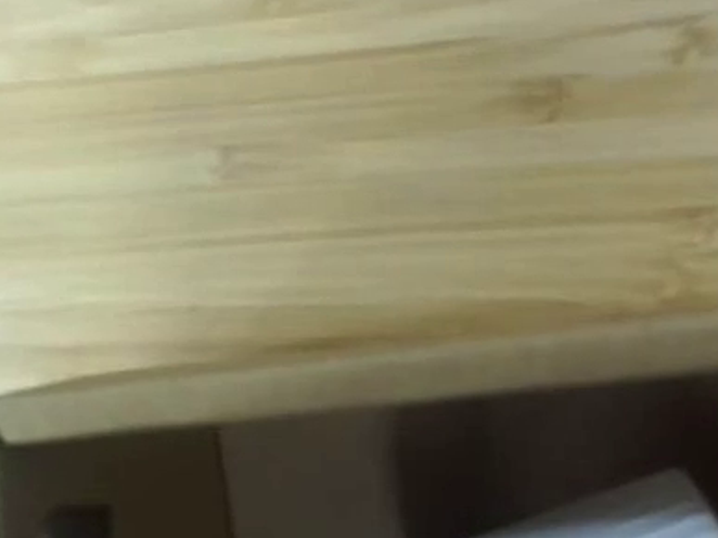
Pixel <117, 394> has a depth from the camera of fifteen centimetres.
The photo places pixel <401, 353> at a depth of fourteen centimetres.
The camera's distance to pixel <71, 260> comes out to twenty-four centimetres.
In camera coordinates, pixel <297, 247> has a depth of twenty-two centimetres.
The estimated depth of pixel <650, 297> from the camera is twenty-one centimetres.
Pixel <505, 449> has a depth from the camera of twenty-one centimetres.
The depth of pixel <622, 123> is twenty-one centimetres.
